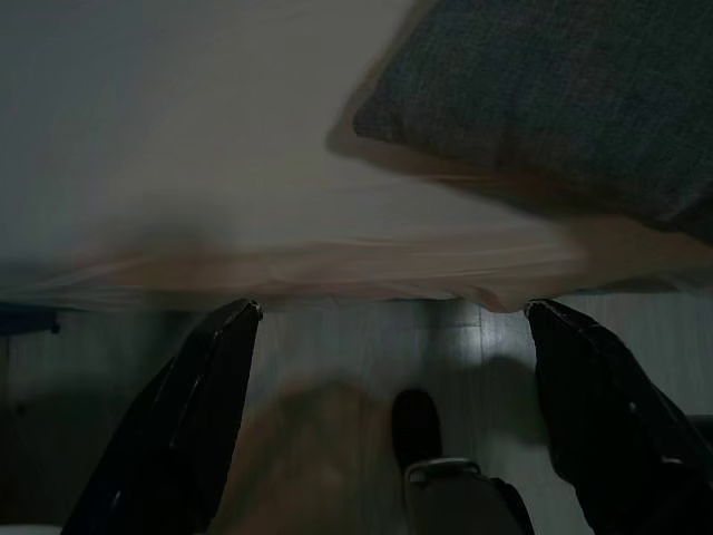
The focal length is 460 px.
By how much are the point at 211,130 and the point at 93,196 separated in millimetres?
79

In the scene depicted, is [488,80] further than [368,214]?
No

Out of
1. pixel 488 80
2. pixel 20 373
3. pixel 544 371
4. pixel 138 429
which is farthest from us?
pixel 20 373

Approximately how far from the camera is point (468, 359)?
832mm

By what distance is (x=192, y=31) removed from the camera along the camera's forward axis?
268 millimetres

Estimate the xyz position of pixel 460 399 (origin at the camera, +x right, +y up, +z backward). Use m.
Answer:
(0.182, -0.242, -0.815)

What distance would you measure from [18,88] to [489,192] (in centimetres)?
28.7

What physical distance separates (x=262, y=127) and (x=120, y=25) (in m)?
0.113

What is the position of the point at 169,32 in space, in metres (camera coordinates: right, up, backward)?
(-0.114, 0.139, -0.269)

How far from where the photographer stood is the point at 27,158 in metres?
0.267

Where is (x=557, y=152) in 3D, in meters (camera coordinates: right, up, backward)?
(0.079, 0.045, -0.179)

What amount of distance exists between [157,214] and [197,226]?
24 mm

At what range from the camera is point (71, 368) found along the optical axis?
0.866 meters

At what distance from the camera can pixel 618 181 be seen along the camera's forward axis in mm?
175

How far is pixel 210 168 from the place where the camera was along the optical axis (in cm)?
26.0

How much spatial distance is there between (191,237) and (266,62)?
0.112m

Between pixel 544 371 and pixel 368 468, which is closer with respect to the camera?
pixel 544 371

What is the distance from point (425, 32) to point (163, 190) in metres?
0.167

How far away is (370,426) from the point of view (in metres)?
0.740

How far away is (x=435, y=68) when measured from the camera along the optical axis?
187 mm

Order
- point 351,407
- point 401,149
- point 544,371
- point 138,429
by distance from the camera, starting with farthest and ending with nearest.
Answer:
point 351,407 > point 401,149 > point 544,371 > point 138,429

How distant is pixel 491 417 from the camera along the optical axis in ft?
2.655

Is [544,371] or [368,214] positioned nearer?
[544,371]
